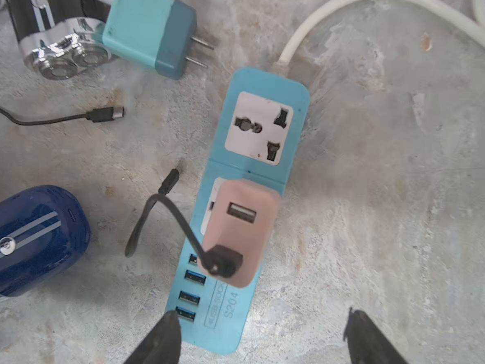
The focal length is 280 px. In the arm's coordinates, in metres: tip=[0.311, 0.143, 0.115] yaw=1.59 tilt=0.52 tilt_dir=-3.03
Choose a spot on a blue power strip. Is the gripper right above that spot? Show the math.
Blue power strip: at (210, 305)
Spot straight below the gripper: (271, 250)
Error right in the image ≈ -0.036 m
Error up in the image ≈ -0.024 m
Image right, in the arm's axes = (cos(yaw), sin(yaw)) = (cos(1.59), sin(1.59)) = (-0.019, 1.000)
Image up, in the arm's axes = (-sin(yaw), cos(yaw)) = (-1.000, -0.019)
Move = error right × image right + error up × image up = -0.036 × (-0.019, 1.000) + (-0.024) × (-1.000, -0.019) = (0.025, -0.036) m
New position = tip + move = (0.311, 0.143) + (0.025, -0.036) = (0.336, 0.107) m
Distance to move = √(0.025² + (-0.036)²) = 0.044 m
Lined up (within 0.02 m)? 0.044 ≥ 0.02, so no
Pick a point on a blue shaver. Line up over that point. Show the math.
Blue shaver: at (21, 241)
Spot straight below the gripper: (271, 250)
Error right in the image ≈ -0.155 m
Error up in the image ≈ 0.009 m
Image right, in the arm's axes = (cos(yaw), sin(yaw)) = (cos(1.59), sin(1.59)) = (-0.019, 1.000)
Image up, in the arm's axes = (-sin(yaw), cos(yaw)) = (-1.000, -0.019)
Move = error right × image right + error up × image up = -0.155 × (-0.019, 1.000) + 0.009 × (-1.000, -0.019) = (-0.006, -0.155) m
New position = tip + move = (0.311, 0.143) + (-0.006, -0.155) = (0.305, -0.012) m
Distance to move = √((-0.006)² + (-0.155)²) = 0.155 m
Lined up before the move (within 0.02 m)? 0.155 ≥ 0.02, so no
